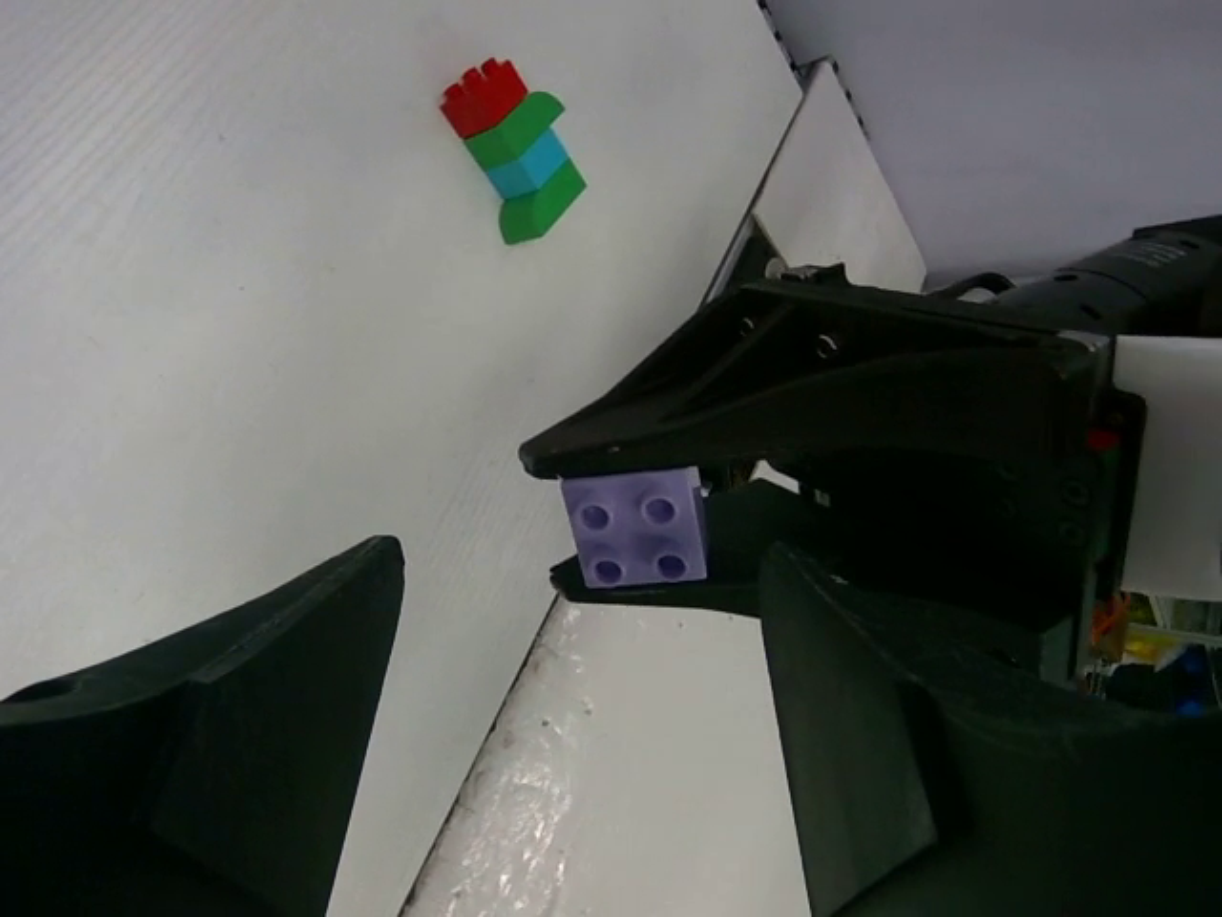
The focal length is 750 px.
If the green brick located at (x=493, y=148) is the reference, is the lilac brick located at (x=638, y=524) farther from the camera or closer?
closer

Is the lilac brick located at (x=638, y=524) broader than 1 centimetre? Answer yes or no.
yes

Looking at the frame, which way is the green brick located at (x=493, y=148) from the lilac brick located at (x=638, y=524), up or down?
up

